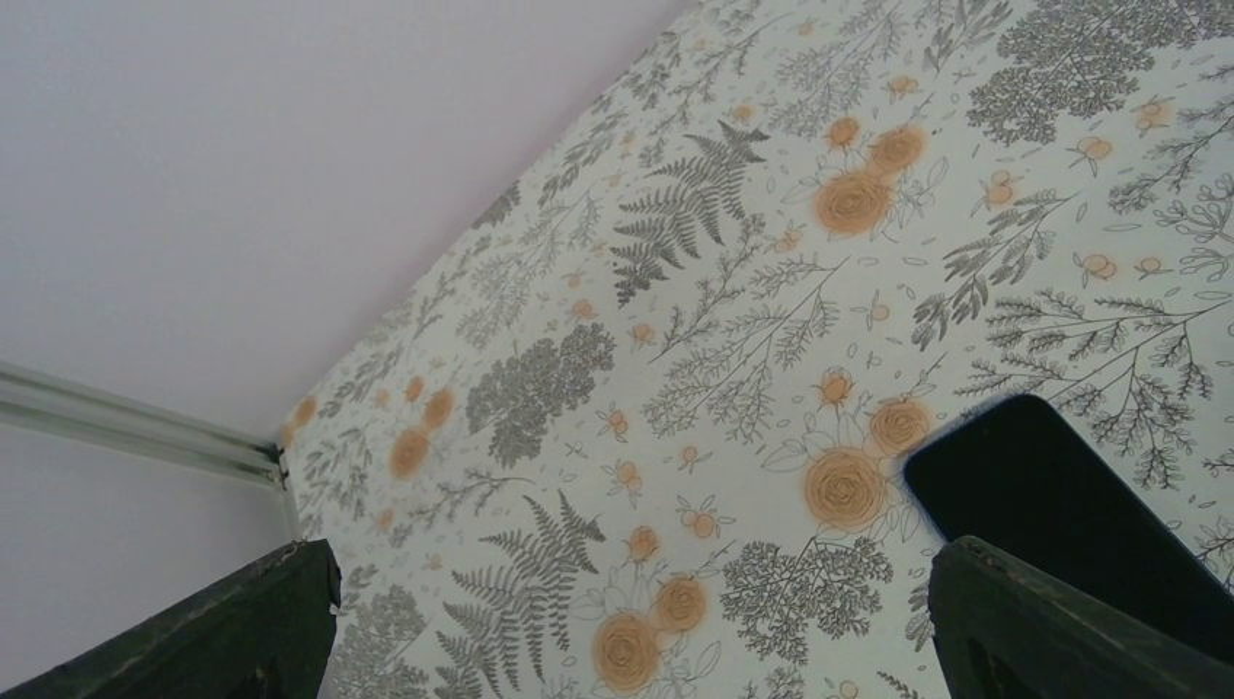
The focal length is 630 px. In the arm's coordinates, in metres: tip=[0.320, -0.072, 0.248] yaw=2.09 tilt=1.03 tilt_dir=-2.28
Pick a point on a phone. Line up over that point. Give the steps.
Phone: pixel (1013, 484)
Spot straight below the gripper: (897, 652)
Gap right in the picture ≈ 0.062 m
Gap up in the picture ≈ 0.064 m
Picture right, in the arm's axes = (cos(yaw), sin(yaw)) = (cos(2.09), sin(2.09)) = (-0.496, 0.868)
Picture up, in the arm's axes = (-sin(yaw), cos(yaw)) = (-0.868, -0.496)
Move = gap right · picture right + gap up · picture up = 0.062 · (-0.496, 0.868) + 0.064 · (-0.868, -0.496) = (-0.086, 0.022) m
Target = tip + move = (0.320, -0.072) + (-0.086, 0.022) = (0.234, -0.050) m
Length of the move = √((-0.086)² + 0.022²) = 0.089 m
Lined up before moving (within 0.02 m)? 0.089 ≥ 0.02, so no
